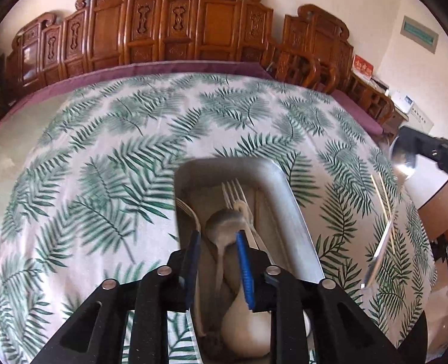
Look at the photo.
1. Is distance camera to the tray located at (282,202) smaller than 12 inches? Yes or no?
yes
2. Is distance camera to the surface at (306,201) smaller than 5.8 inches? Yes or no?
no
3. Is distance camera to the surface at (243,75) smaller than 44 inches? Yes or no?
yes
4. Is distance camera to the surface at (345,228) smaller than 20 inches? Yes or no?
yes
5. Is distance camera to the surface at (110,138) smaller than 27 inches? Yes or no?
yes
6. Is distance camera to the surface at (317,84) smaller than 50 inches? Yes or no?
yes
